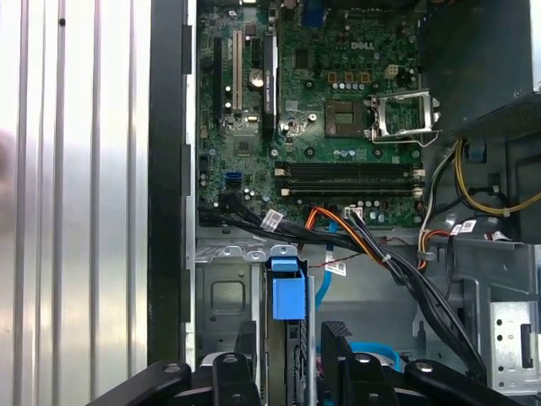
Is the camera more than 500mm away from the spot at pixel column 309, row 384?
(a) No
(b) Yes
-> a
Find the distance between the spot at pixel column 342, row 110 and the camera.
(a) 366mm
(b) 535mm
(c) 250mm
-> a
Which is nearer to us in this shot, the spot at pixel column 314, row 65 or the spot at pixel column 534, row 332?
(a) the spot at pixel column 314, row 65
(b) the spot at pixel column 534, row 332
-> b
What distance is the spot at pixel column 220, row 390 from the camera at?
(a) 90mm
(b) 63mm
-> a
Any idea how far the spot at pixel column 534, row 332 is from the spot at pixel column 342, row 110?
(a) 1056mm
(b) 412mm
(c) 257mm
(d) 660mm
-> c
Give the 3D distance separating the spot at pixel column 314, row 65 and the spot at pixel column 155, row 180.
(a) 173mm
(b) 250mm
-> b
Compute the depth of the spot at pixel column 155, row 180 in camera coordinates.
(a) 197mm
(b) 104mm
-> a
